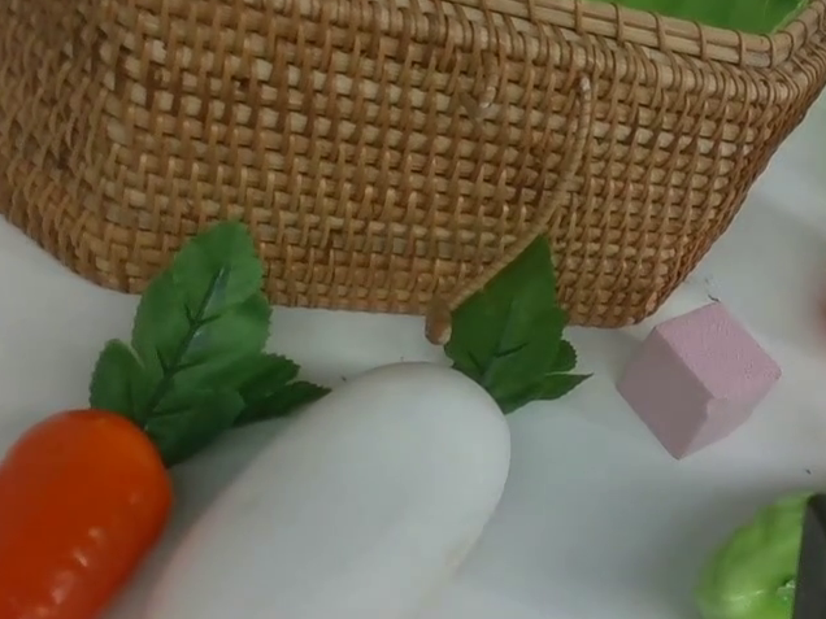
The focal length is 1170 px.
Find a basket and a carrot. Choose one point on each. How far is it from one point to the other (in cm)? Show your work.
Basket: at (405, 108), depth ~ 32.9 cm
Carrot: at (53, 534), depth ~ 26.2 cm
Gap in the image plane ~ 12.7 cm
Depth gap = 32.9 - 26.2 = 6.7 cm
Distance = sqrt(gap in the image plane**2 + depth gap**2) = sqrt(12.7**2 + 6.7**2) = 14.4 cm
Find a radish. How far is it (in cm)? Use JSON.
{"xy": [325, 546], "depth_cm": 27.4}
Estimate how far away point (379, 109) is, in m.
0.328
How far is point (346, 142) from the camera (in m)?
0.334
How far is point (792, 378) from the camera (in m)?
0.449
